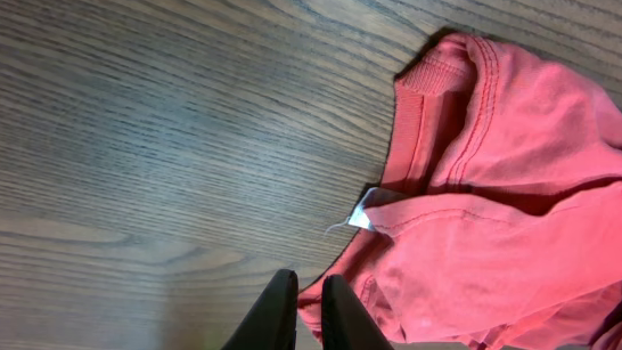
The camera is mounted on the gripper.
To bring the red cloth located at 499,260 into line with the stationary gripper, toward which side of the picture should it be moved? Left
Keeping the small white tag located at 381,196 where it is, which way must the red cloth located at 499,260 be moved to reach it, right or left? Left
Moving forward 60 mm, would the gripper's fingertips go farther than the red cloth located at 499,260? No
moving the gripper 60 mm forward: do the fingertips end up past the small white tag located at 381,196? No
